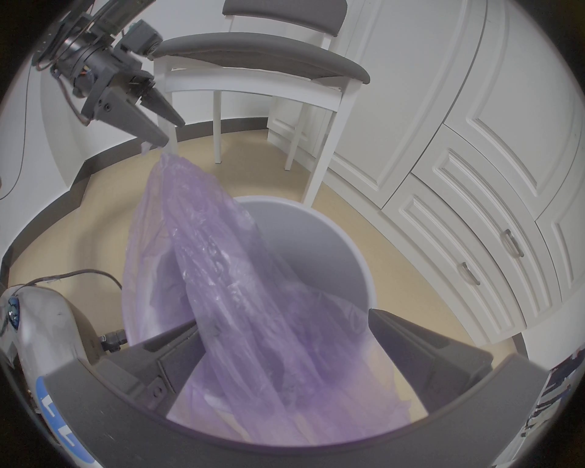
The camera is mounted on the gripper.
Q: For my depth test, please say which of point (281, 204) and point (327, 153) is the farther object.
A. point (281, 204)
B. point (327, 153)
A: B
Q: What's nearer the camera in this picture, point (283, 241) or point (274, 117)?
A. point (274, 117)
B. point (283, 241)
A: B
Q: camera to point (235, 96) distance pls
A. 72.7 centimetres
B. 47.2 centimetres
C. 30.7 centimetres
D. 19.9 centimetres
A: A
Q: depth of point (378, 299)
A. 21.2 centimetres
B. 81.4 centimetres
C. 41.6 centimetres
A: C
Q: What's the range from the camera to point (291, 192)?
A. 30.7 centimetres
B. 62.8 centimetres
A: B
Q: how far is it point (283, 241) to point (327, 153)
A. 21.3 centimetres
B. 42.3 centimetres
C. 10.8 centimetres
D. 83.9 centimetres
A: A
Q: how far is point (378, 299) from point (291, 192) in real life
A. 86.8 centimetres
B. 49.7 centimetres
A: B
